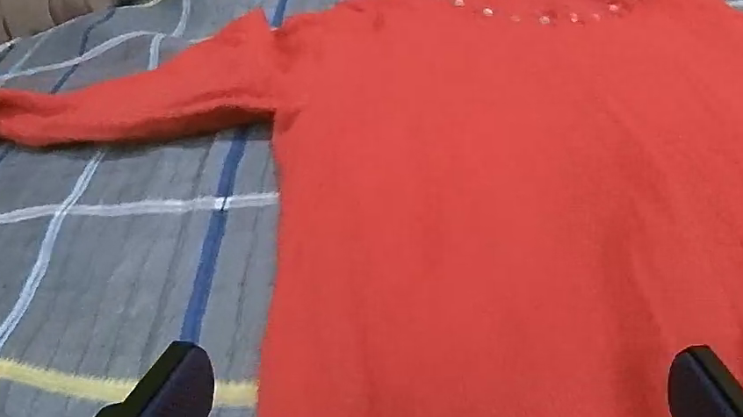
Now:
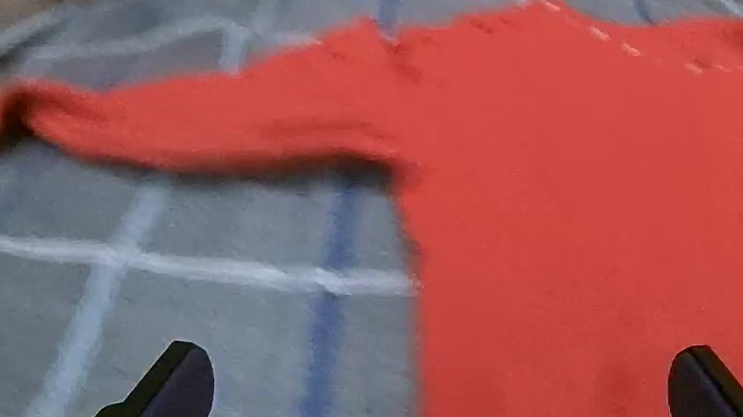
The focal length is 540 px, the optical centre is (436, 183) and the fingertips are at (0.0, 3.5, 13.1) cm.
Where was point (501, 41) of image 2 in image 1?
[372, 17]
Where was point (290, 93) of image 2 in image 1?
[199, 75]
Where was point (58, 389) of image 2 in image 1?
[18, 307]
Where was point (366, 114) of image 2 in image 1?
[260, 84]
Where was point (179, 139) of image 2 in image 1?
[111, 120]
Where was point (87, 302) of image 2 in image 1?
[37, 244]
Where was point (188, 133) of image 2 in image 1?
[118, 115]
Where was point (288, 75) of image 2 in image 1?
[197, 62]
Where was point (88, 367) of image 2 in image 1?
[38, 287]
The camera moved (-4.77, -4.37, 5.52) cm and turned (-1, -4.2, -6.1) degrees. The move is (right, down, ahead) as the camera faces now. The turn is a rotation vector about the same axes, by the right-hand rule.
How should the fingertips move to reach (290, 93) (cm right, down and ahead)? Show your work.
In image 1: (199, 75)
Lens distortion: too large to triangulate
Depth by eye ≈ 27.7 cm
Right of the camera ≈ -7.8 cm
Down from the camera ≈ -4.8 cm
Offset = (right, down, depth) - fingertips = (-7.8, -4.8, 27.7) - (0.0, 3.5, 13.1) = (-7.8, -8.3, 14.6) cm
Between the fingers? no
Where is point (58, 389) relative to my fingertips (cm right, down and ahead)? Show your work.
In image 1: (18, 307)
Lens distortion: too large to triangulate
Depth by eye ≈ 15.5 cm
Right of the camera ≈ -14.2 cm
Down from the camera ≈ 7.7 cm
Offset = (right, down, depth) - fingertips = (-14.2, 7.7, 15.5) - (0.0, 3.5, 13.1) = (-14.2, 4.2, 2.4) cm
Between the fingers? no
